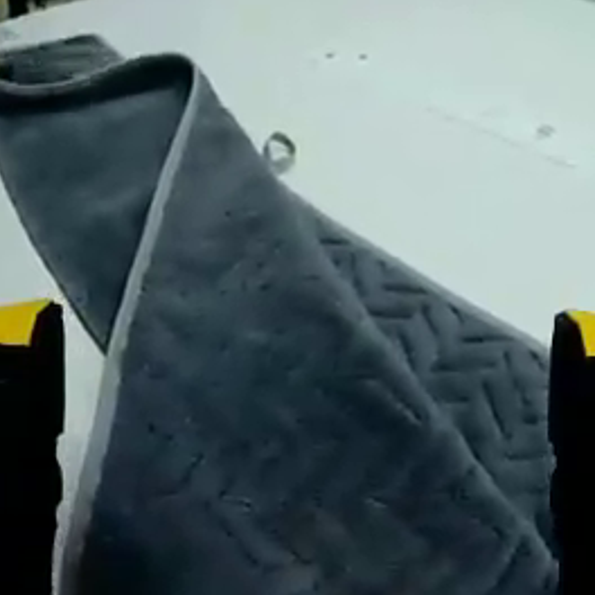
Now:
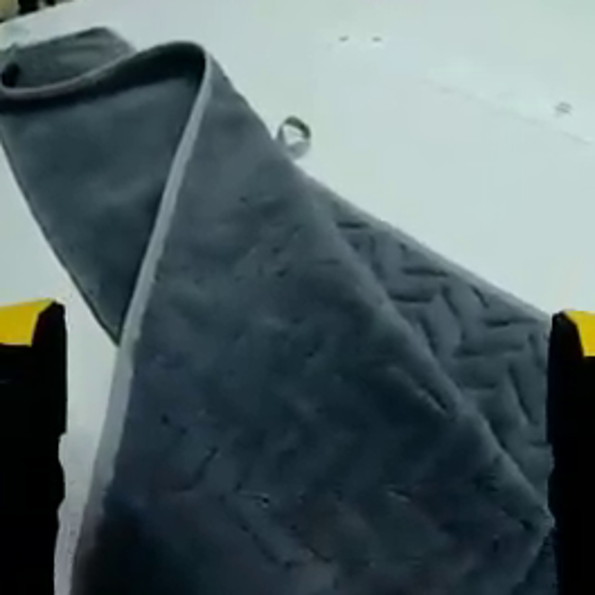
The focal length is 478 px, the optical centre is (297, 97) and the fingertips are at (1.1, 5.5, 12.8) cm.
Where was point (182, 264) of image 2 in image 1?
[168, 277]
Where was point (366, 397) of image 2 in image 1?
[345, 409]
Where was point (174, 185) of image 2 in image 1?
[162, 198]
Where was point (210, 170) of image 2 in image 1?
[197, 183]
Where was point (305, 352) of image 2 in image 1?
[286, 365]
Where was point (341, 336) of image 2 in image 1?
[321, 350]
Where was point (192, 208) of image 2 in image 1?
[179, 221]
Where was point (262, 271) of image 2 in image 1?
[246, 285]
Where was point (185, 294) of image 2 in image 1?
[171, 305]
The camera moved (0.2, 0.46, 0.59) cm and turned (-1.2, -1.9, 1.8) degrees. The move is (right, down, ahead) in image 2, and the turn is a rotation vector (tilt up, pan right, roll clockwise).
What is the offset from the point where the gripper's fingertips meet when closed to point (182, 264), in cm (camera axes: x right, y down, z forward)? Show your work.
Same point in image 1: (168, 277)
Lens distortion: too large to triangulate
Depth ~ 20.1 cm
Right of the camera ~ -5.1 cm
Down from the camera ~ 7.5 cm
Offset = (right, down, depth) - fingertips = (-5.1, 7.5, 20.1) - (1.1, 5.5, 12.8) = (-6.2, 2.0, 7.3) cm
Is that point where the fingertips would close? no
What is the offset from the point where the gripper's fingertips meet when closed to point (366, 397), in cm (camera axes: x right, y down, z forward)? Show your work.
Same point in image 1: (345, 409)
Lens distortion: too large to triangulate
Depth ~ 14.6 cm
Right of the camera ~ 2.5 cm
Down from the camera ~ 10.8 cm
Offset = (right, down, depth) - fingertips = (2.5, 10.8, 14.6) - (1.1, 5.5, 12.8) = (1.4, 5.3, 1.8) cm
Is that point where the fingertips would close? no
